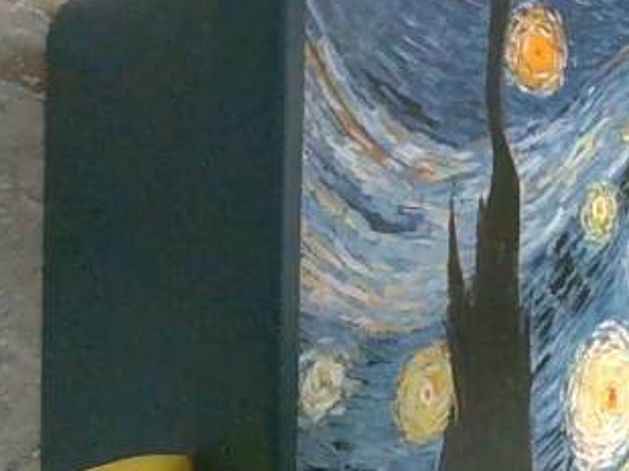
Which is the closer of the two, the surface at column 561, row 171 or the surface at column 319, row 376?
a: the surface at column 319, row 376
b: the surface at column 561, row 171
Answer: a: the surface at column 319, row 376
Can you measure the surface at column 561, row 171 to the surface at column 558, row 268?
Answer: 1.4 cm
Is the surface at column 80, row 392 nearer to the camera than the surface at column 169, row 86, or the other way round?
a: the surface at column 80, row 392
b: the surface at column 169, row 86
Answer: b: the surface at column 169, row 86
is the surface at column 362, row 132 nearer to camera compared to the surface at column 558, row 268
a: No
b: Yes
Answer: b: Yes
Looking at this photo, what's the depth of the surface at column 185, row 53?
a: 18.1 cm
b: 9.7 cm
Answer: b: 9.7 cm
